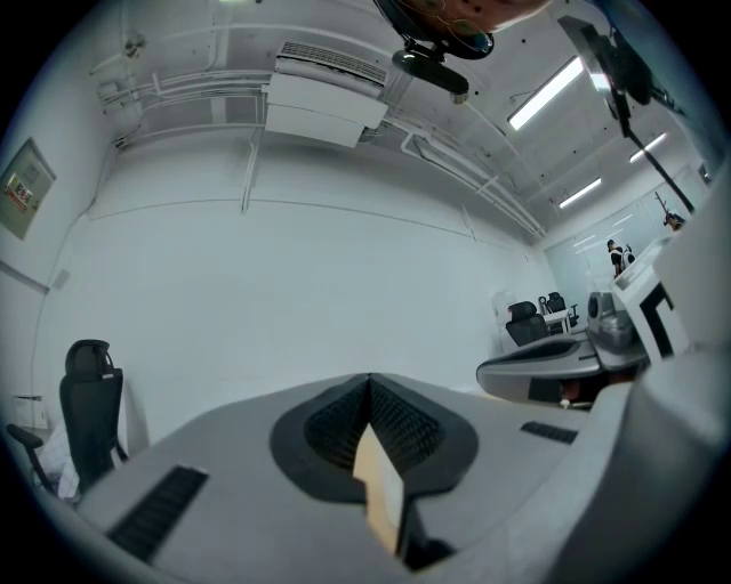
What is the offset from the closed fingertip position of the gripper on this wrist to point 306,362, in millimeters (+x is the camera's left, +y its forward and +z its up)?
(325, 725, -319)

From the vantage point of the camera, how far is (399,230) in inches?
53.97

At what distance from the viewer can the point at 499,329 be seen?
159.8cm

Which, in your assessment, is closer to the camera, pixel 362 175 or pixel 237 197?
pixel 237 197

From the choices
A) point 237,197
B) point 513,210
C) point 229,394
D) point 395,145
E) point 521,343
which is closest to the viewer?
point 229,394

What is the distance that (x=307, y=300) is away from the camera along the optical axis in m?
0.930

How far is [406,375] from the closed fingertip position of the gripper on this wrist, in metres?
1.070

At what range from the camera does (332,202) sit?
1.193 m

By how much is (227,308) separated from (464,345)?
1.675 m

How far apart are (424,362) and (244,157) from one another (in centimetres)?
207.9

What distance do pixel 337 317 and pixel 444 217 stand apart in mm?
1613

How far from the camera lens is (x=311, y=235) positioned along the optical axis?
1051mm

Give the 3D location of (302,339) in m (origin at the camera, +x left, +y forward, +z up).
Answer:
(0.345, 0.861, -0.256)

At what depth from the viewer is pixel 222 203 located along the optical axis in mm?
856

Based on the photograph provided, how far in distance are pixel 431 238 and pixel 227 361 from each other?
173.7 centimetres

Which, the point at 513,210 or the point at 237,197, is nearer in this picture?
the point at 237,197

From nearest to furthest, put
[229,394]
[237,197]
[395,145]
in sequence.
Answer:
[229,394]
[237,197]
[395,145]

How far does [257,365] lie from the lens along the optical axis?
2.408ft

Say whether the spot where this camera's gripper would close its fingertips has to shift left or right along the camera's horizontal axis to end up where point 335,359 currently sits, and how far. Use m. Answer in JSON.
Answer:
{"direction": "left", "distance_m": 0.185}

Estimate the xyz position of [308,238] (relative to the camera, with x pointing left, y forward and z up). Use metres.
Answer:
(0.371, 1.037, 0.331)

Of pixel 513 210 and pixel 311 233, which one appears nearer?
pixel 311 233

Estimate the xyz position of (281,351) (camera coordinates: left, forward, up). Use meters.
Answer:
(0.439, 0.801, -0.311)

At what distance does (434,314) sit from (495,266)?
4.631 ft

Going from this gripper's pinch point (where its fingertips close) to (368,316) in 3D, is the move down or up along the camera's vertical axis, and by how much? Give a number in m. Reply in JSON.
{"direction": "down", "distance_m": 0.103}

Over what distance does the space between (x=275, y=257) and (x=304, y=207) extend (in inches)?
17.00

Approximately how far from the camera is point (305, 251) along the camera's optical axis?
100.5 cm

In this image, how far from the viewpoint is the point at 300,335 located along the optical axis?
86.4 centimetres
